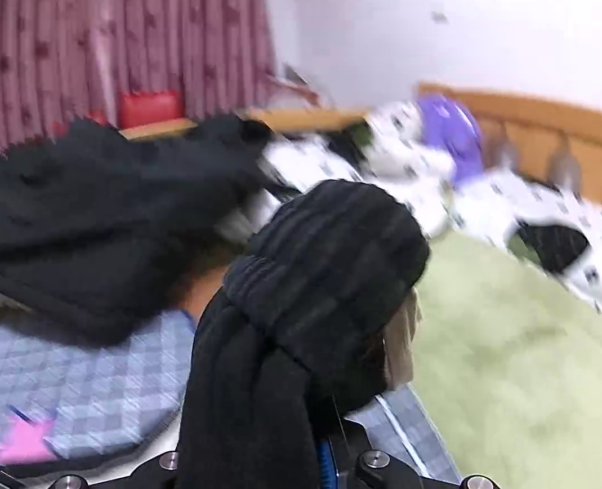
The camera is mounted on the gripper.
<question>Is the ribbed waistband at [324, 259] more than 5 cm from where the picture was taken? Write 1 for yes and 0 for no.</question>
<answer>1</answer>
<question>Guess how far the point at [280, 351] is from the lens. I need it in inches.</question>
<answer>3.2 in.</answer>
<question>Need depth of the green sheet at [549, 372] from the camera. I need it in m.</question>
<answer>0.327 m.</answer>
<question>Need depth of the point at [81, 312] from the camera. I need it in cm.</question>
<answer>37.8 cm.</answer>
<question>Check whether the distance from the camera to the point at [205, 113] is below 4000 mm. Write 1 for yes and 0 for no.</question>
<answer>1</answer>
